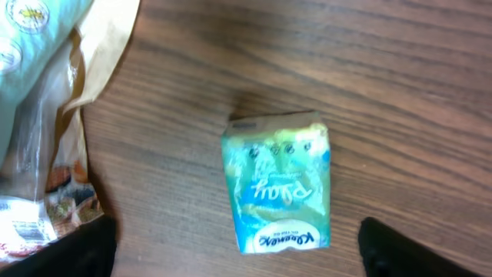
Is the teal packet at [275, 145] to the gripper's left or to its right?
right
Depth reading at the teal packet at [275, 145]? [centimeters] No need to be exact.
10
For pointing straight at the teal packet at [275, 145], is the needed shift up or down in the camera frame?
up
